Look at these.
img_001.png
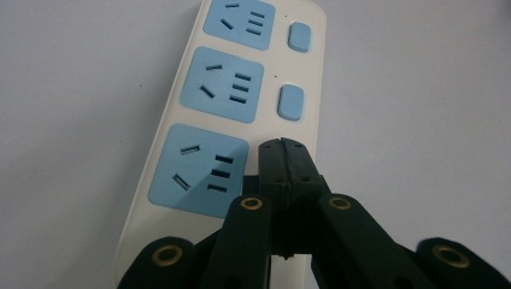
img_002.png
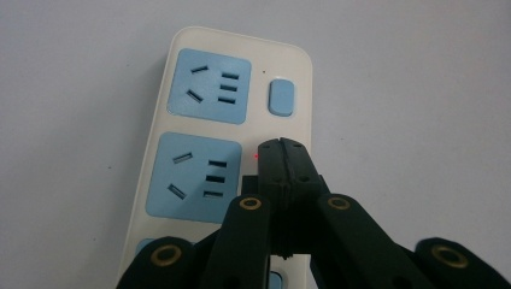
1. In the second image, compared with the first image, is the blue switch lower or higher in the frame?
lower
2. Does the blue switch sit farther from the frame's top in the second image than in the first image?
yes
